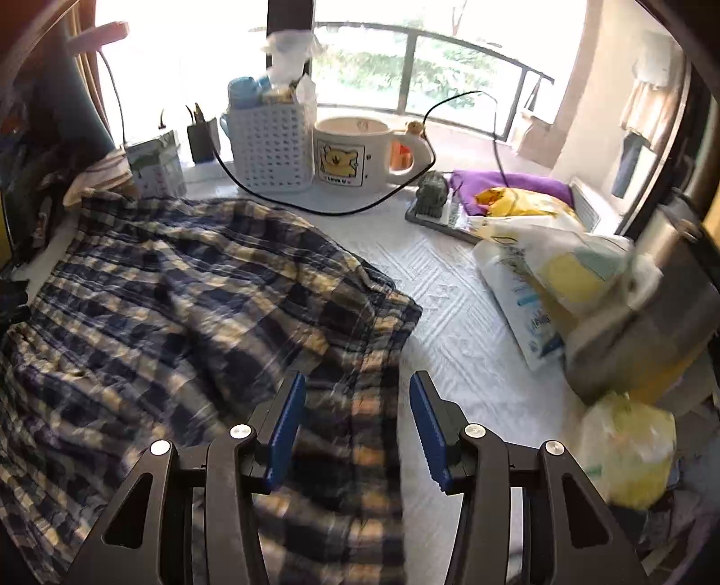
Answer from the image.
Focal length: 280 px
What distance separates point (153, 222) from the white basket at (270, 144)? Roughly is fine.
about 16 cm
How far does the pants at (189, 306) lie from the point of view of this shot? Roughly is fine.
about 16 cm
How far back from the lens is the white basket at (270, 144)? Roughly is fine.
about 26 cm
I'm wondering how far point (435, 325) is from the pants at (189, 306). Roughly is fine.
about 18 cm
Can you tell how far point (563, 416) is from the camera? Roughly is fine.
about 16 cm
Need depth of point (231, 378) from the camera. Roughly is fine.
about 13 cm
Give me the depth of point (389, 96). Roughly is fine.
about 139 cm
